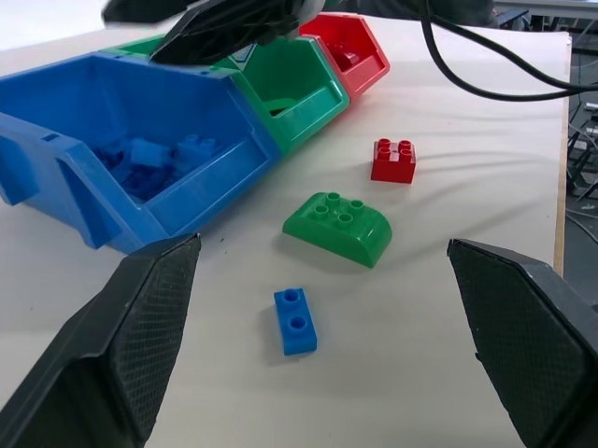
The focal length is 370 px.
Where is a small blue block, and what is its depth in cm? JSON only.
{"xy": [297, 330], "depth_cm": 17.6}
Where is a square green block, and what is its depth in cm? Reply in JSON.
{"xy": [297, 109], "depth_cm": 29.5}
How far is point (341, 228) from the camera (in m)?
0.23
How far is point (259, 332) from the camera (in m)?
0.19
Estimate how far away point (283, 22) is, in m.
0.24
